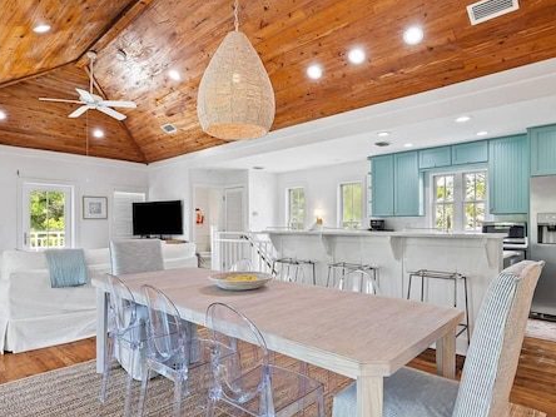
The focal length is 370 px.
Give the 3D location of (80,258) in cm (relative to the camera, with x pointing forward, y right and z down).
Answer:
(381, -204, 52)

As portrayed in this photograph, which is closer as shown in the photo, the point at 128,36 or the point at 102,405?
the point at 102,405

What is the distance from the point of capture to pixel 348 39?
3684 mm

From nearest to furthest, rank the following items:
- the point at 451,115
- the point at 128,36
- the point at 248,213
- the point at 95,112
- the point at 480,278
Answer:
the point at 480,278 < the point at 451,115 < the point at 128,36 < the point at 95,112 < the point at 248,213

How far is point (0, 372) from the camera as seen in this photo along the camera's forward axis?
301 cm

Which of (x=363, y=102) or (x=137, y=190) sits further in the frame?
(x=137, y=190)

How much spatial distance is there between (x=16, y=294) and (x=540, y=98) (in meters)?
5.13

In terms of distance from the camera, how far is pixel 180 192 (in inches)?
300

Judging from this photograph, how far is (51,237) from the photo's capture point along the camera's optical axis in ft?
23.0

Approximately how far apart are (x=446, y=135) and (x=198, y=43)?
3.35 metres

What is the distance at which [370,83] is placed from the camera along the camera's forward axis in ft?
13.5

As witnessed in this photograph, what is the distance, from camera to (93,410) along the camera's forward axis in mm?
2396

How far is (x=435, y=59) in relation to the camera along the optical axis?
355 cm

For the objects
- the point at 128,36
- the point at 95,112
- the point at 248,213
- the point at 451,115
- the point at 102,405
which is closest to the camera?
the point at 102,405

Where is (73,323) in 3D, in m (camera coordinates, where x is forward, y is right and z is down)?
(3.80, -2.13, 1.20)

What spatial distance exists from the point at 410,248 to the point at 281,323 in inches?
95.5

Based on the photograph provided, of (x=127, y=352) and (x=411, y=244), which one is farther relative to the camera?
(x=411, y=244)

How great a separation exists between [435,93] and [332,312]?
303 centimetres

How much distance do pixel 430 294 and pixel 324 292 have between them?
1.81 metres

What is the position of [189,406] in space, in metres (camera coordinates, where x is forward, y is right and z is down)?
(2.43, -0.59, 1.33)

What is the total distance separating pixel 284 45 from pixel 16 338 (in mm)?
3956

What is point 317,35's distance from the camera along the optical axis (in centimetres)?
380

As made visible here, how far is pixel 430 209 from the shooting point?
234 inches
